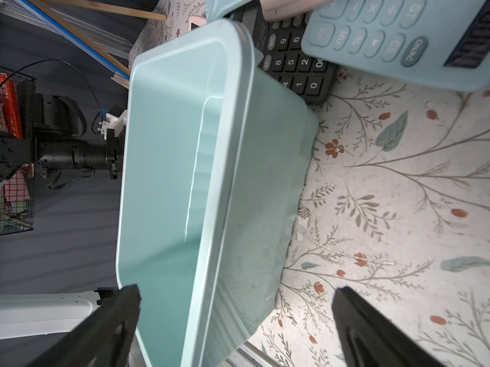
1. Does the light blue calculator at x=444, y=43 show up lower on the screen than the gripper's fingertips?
No.
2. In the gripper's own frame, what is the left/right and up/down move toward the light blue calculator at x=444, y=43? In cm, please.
13.6 cm right / 10.2 cm up.
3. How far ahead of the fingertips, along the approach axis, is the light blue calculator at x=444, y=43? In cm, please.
9.9 cm.
